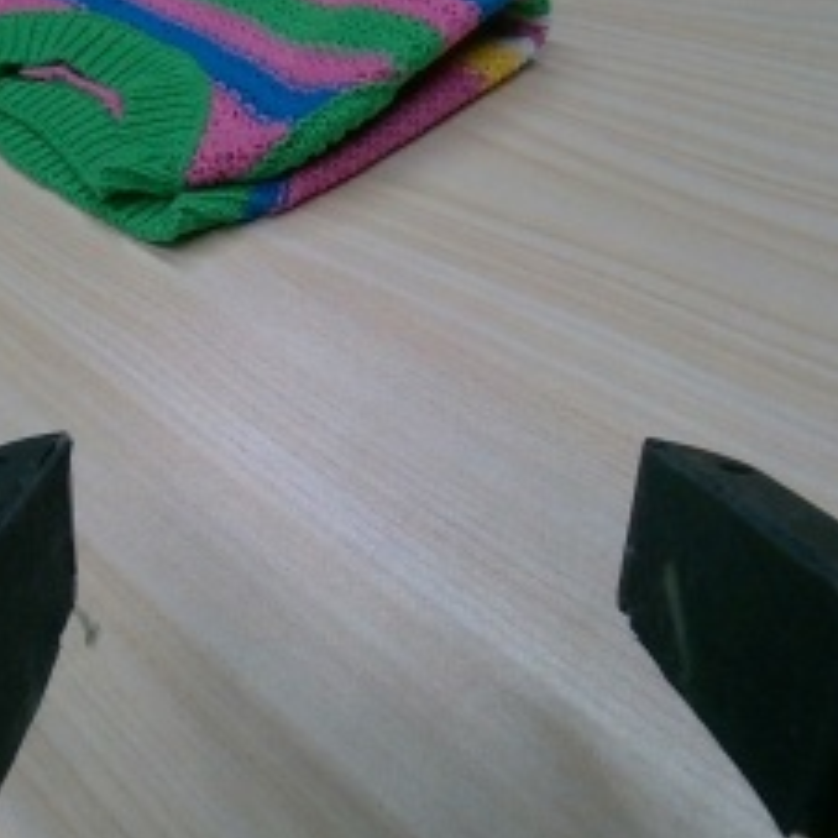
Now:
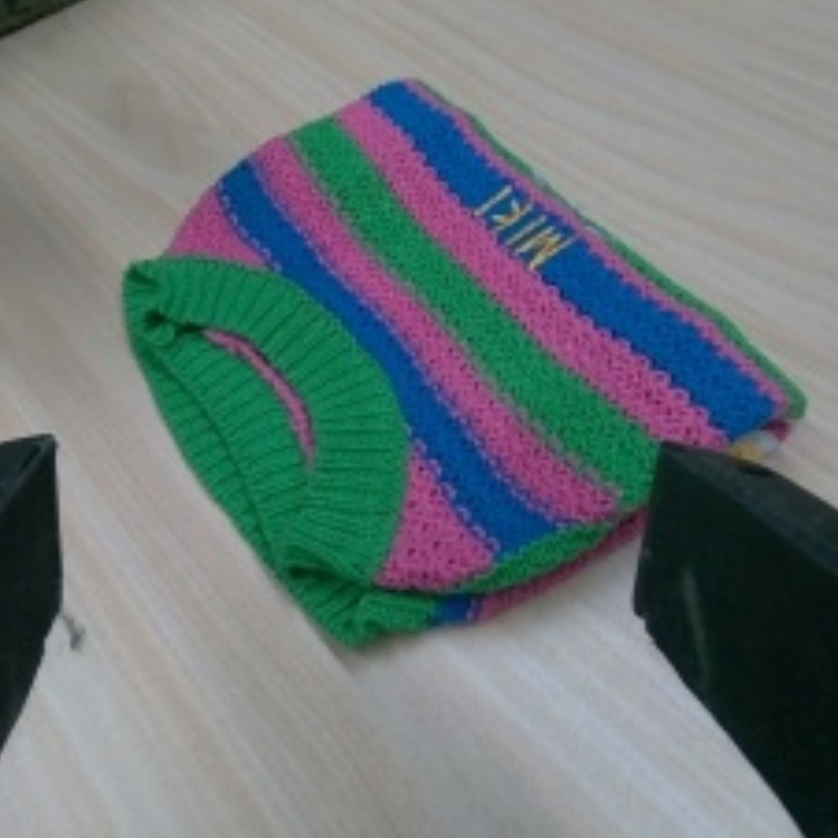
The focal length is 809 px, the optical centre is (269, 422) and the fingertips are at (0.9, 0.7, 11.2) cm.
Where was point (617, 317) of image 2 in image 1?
out of view
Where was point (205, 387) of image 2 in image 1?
[26, 107]
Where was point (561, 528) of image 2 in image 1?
[345, 91]
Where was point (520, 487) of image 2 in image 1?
[310, 85]
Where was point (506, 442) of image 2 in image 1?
[296, 66]
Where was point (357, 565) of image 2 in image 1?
[168, 166]
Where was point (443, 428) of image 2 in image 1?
[240, 70]
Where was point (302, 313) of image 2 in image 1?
[109, 33]
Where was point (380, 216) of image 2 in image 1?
out of view
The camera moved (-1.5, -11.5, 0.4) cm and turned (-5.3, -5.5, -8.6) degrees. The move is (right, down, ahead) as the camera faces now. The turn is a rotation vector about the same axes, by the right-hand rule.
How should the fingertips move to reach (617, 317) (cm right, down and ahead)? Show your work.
Match in image 1: out of view, so can't triangulate
Depth ~ 20.3 cm
Right of the camera = (x - centre x) * depth / focal length = (617 - 269) * 20.3 / 809 = 8.7 cm
Down from the camera = (y - centre y) * depth / focal length = (317 - 422) * 20.3 / 809 = -2.6 cm
Offset = (right, down, depth) - fingertips = (8.7, -2.6, 20.3) - (0.9, 0.7, 11.2) = (7.8, -3.3, 9.1) cm
Would the fingertips close on that exact spot? no
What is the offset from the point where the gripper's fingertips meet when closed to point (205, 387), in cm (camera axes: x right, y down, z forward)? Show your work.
Match in image 1: (26, 107)
Lens distortion: small
Corrected for the turn = (26, 107) rotated by (5.3, 5.5, 8.6) degrees = (156, -3)
Disparity in y = -3 - 387 = -390 px
Pixels from centre = -3 - 422 = -425 px
Depth = (focal length * move down - pixels from centre * move ahead) / disparity = (809 * (-11.5) - (-425) * 0.4) / (-390) = (-9303.5 - (-170)) / (-390) = -9133.5 / (-390) = 23.4 cm
Right of the camera = (x - centre x) * depth / focal length = (205 - 269) * 23.4 / 809 = -1.9 cm
Down from the camera = (y - centre y) * depth / focal length = (387 - 422) * 23.4 / 809 = -1.0 cm
Offset = (right, down, depth) - fingertips = (-1.9, -1.0, 23.4) - (0.9, 0.7, 11.2) = (-2.8, -1.7, 12.2) cm
Would the fingertips close on that exact spot? no
